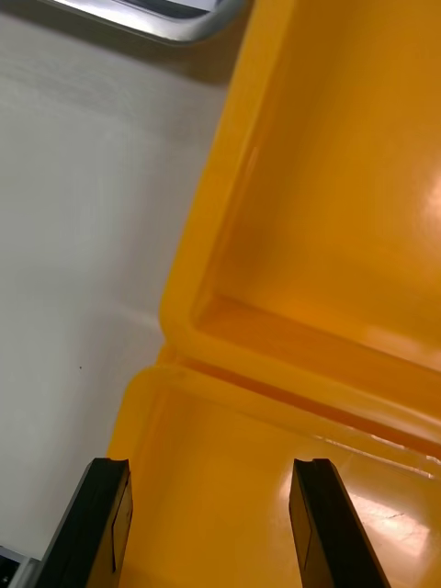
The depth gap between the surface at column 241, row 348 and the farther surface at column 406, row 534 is 95 mm.
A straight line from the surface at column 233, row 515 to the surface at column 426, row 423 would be 185 mm long.
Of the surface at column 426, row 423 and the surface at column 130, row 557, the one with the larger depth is the surface at column 130, row 557.
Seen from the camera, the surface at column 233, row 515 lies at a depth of 298 mm.
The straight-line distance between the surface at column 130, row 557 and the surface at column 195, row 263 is 297 mm.
